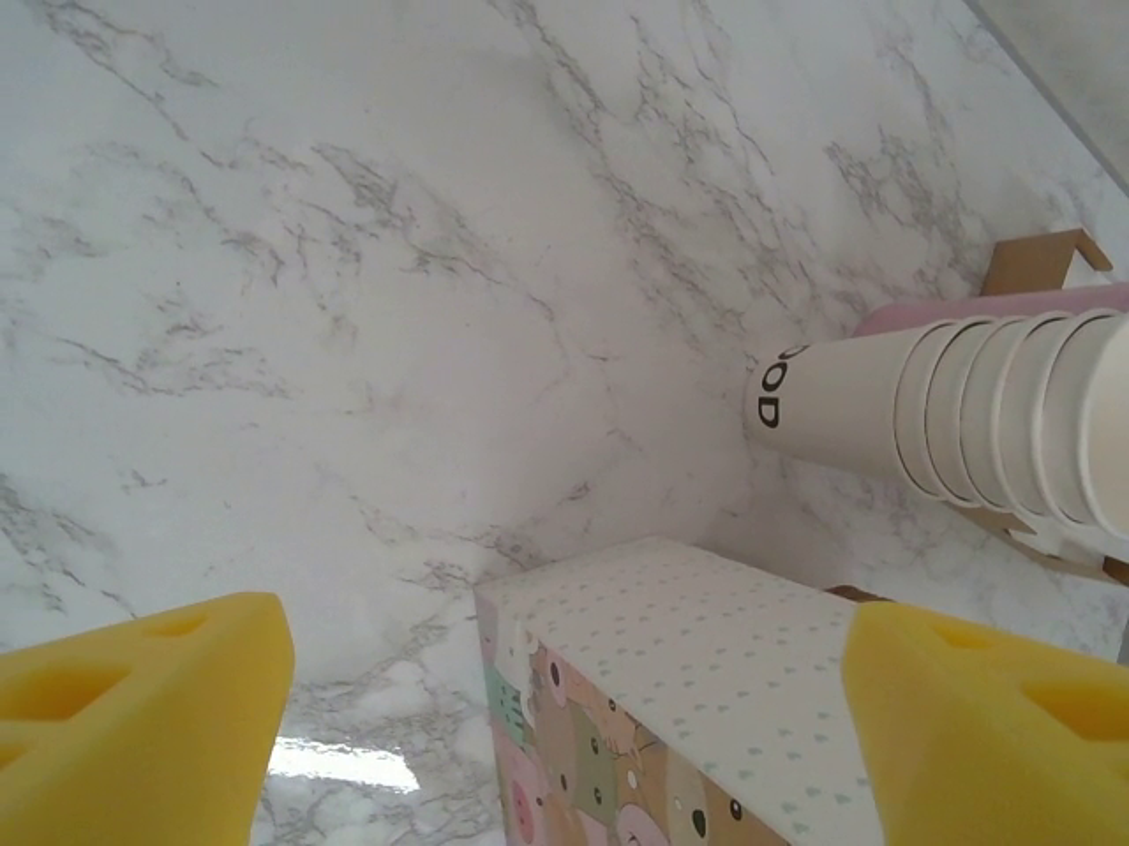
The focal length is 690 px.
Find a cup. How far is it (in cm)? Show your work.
Location: (821, 397)
Edge pixels: (821, 463), (843, 341)
Size in pixels = sqrt((843 - 821)**2 + (463 - 341)**2) = 124 px
Real size ~ 6.5 cm
Depth = focal length * real size / size in pixels = 690 * 6.5 / 124 = 36.2 cm
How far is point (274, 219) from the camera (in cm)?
28.4
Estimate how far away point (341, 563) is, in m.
0.306
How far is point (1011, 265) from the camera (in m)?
0.506
